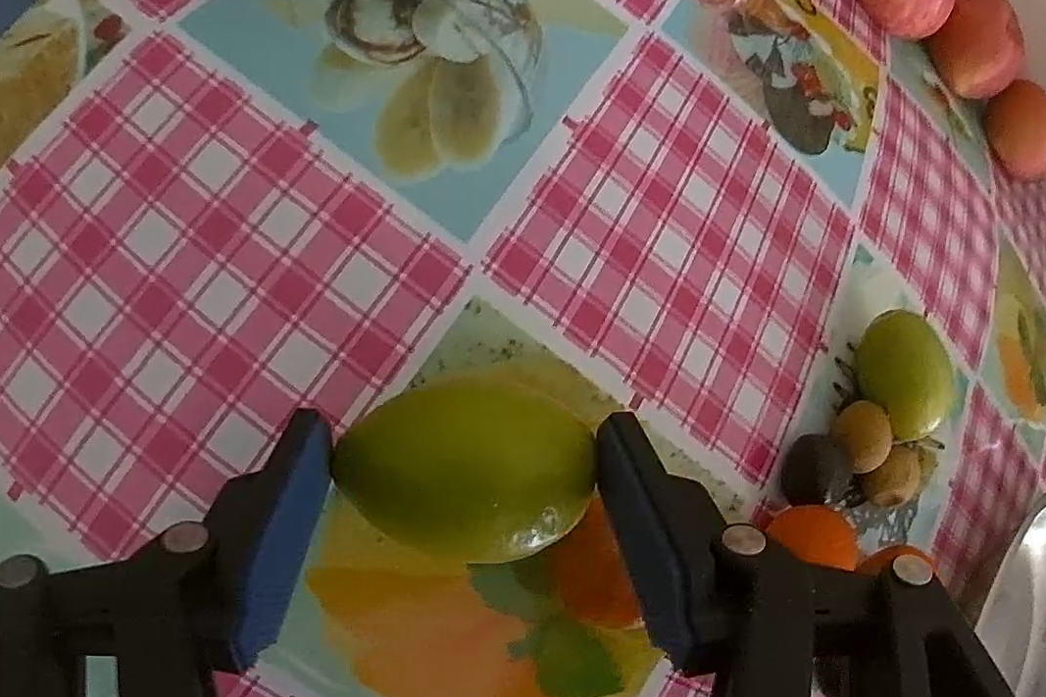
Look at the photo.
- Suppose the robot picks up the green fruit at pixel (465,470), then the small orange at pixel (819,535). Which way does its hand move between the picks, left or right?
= right
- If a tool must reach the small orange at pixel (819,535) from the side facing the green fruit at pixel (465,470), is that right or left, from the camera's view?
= left
